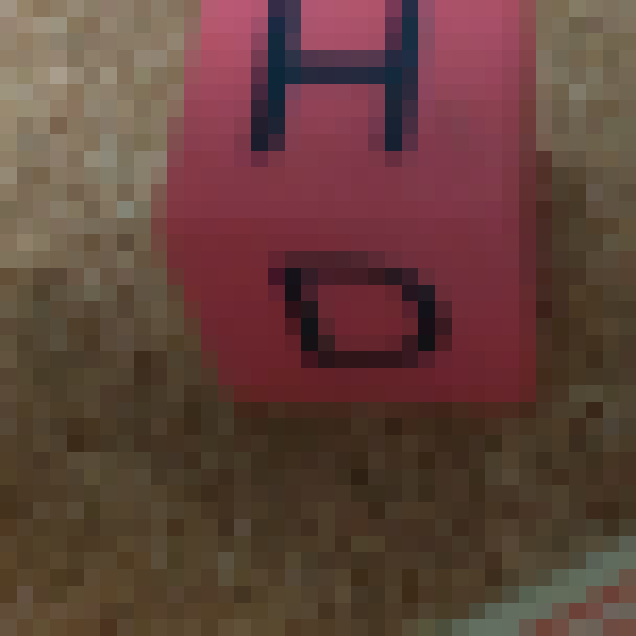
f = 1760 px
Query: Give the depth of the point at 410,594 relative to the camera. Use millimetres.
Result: 181 mm
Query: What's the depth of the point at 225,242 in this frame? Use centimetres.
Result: 16.9 cm
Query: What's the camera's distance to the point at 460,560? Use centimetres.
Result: 18.2 cm
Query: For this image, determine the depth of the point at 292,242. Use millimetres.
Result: 168 mm
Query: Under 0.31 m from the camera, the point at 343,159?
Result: Yes
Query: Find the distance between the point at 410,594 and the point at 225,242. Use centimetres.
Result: 4.1 cm
